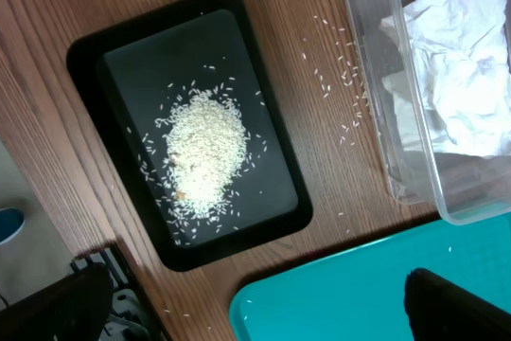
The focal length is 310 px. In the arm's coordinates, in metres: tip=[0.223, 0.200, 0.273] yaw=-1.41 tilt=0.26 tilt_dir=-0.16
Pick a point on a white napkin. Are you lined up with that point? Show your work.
White napkin: pixel (477, 102)
Spot straight below the gripper: (240, 149)
Error right in the image: about 0.254 m
Error up in the image: about 0.058 m
Image right, in the arm's axes = (cos(yaw), sin(yaw)) = (cos(-1.41), sin(-1.41)) = (0.160, -0.987)
Image up, in the arm's axes = (-sin(yaw), cos(yaw)) = (0.987, 0.160)
Move = error right * image right + error up * image up = 0.254 * (0.160, -0.987) + 0.058 * (0.987, 0.160) = (0.098, -0.241) m
Goal = tip + move = (0.223, 0.200) + (0.098, -0.241) = (0.321, -0.041) m
Distance to move = sqrt(0.098^2 + (-0.241)^2) = 0.260 m
Lined up (within 0.02 m)? 0.260 >= 0.02, so no
